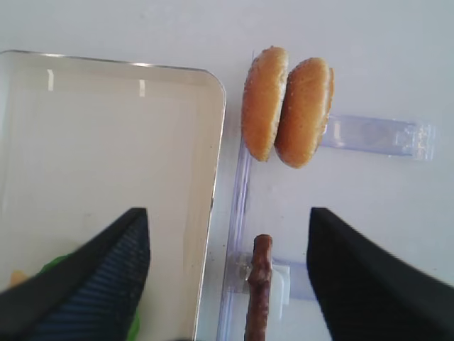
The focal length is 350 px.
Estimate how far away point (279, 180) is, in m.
0.35
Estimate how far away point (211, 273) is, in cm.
34.9
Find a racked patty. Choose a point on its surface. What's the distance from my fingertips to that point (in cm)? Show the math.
Where the fingertips would meet: pixel (227, 230), depth ≈ 12.2 cm
Racked patty: pixel (259, 291), depth ≈ 25.1 cm
Forward = object depth − fingertip depth = 25.1 − 12.2 = 12.9 cm
Right of the fingertips ≈ 2.2 cm
Down from the fingertips ≈ 7.0 cm
Straight-line distance = √(forward² + right² + down²) = √(12.9² + 2.2² + 7.0²) = 14.8 cm
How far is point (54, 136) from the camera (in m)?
0.37
